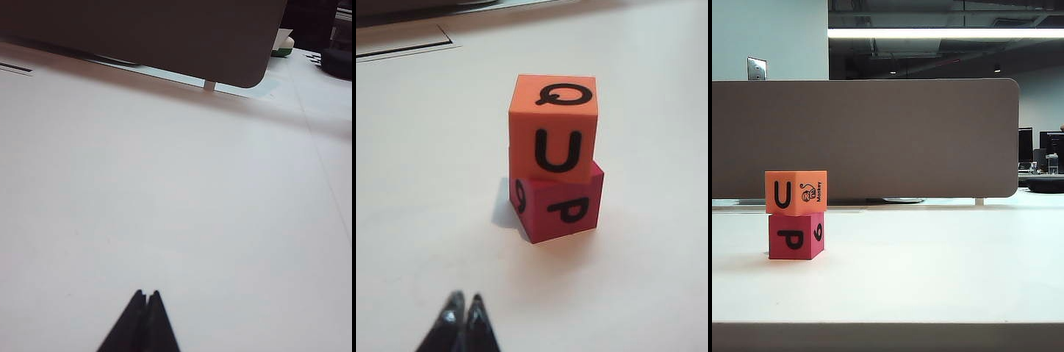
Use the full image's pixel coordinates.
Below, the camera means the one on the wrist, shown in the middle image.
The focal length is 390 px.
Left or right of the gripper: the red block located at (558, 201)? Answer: Right.
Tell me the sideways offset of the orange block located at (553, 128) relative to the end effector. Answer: 3.6 centimeters to the right, approximately.
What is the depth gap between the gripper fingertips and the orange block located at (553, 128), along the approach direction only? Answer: Estimated 14.6 centimeters.
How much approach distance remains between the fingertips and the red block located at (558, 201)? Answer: About 15.0 centimeters.
